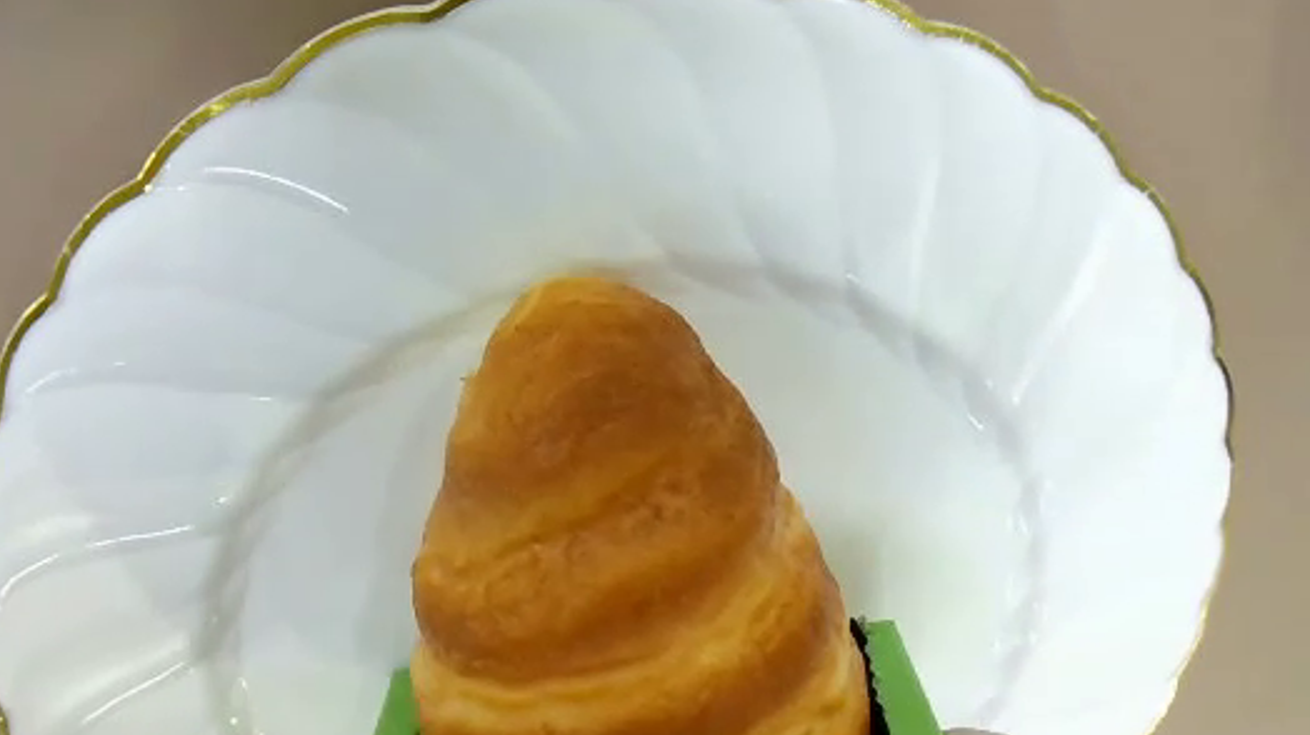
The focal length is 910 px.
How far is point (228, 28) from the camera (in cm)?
10.4
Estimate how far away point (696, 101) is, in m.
0.10
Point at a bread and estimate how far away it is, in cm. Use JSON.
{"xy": [621, 646], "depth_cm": 10.2}
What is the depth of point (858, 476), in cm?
13.5
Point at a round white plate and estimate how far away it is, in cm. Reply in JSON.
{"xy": [273, 393], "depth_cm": 11.6}
